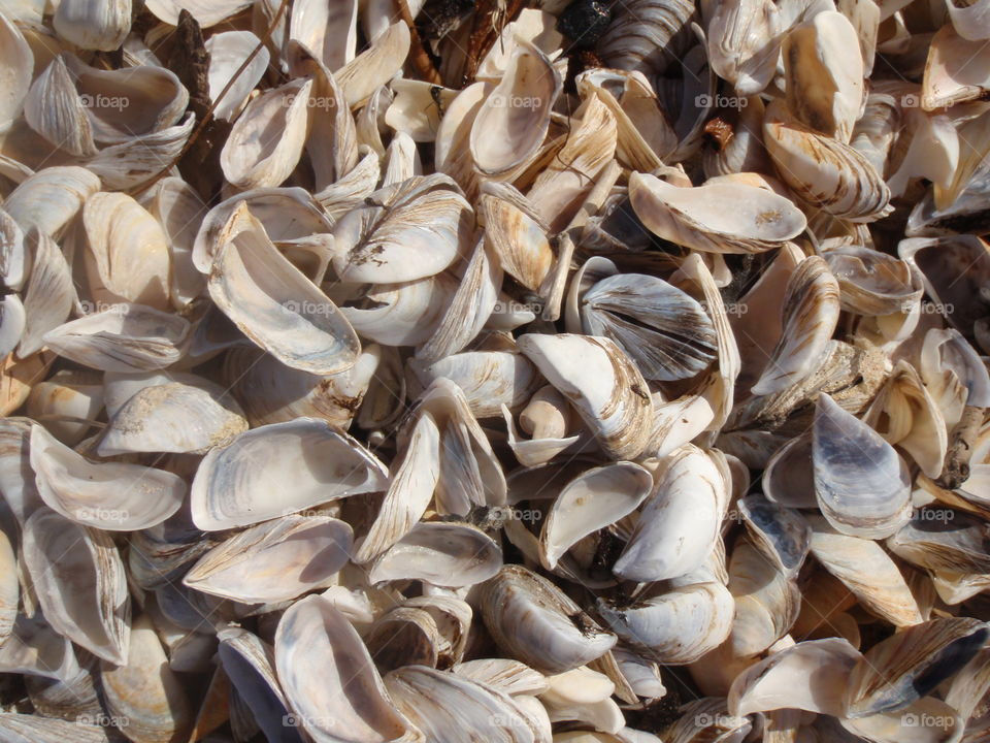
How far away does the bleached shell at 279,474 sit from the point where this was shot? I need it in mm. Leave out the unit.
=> 159
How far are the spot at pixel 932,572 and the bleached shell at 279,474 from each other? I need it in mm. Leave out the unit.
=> 97
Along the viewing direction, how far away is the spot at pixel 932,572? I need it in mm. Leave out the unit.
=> 179
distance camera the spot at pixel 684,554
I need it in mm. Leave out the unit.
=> 159
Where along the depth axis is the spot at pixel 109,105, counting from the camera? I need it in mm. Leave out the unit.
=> 174
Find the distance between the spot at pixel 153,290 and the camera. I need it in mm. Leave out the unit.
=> 162
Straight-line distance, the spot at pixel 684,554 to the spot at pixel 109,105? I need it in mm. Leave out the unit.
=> 103
